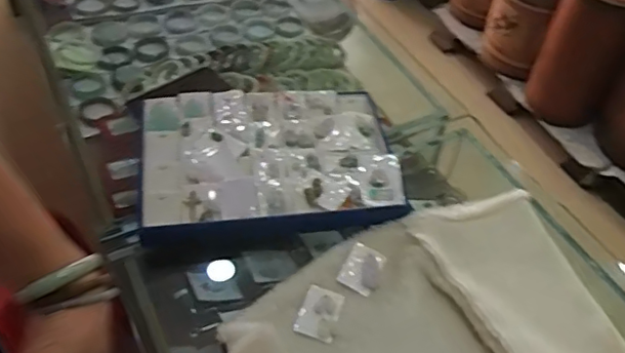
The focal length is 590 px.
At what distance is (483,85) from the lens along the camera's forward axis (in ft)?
8.15

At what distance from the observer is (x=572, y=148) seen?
2113 millimetres

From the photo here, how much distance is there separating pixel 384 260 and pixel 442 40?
206.6cm

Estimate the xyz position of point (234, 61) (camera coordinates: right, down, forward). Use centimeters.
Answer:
(-14.4, -21.2, 109.0)

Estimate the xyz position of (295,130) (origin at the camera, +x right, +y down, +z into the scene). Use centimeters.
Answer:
(-2.5, -6.7, 87.4)

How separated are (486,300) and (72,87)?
0.80 meters

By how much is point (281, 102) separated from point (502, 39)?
161.9cm

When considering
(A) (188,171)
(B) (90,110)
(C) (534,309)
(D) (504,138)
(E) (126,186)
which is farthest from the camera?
(D) (504,138)

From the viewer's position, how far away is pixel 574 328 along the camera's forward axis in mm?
703

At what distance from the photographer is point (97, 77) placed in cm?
109.3

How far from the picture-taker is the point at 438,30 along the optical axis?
2643 millimetres

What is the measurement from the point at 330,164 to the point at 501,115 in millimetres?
1723

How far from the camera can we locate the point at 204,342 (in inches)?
30.90

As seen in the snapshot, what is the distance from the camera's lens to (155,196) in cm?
77.3

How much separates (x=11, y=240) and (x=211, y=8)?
944mm

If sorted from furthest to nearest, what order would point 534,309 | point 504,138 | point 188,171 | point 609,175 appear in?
point 504,138
point 609,175
point 188,171
point 534,309

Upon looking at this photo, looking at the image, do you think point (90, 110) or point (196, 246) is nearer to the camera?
point (196, 246)

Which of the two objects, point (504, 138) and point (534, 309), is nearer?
point (534, 309)

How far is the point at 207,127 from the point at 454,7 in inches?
75.74

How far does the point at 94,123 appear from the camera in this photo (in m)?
1.00

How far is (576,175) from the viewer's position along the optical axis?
2.10m

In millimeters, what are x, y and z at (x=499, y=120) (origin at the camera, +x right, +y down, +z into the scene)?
(757, -226, 2403)

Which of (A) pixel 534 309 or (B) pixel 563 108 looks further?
(B) pixel 563 108
